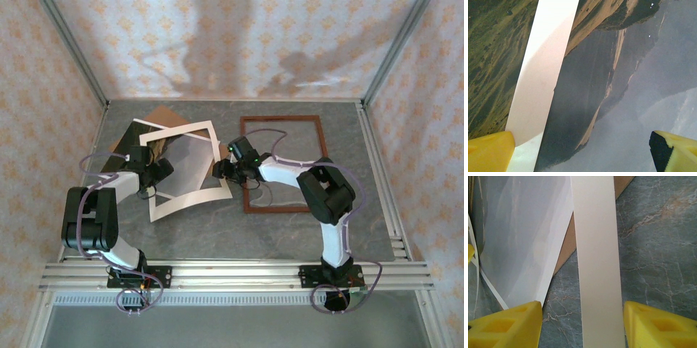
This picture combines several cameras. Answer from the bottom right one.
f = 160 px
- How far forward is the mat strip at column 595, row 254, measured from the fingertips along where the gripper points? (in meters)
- 0.013 meters
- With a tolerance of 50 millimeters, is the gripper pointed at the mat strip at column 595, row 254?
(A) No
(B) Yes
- (B) Yes
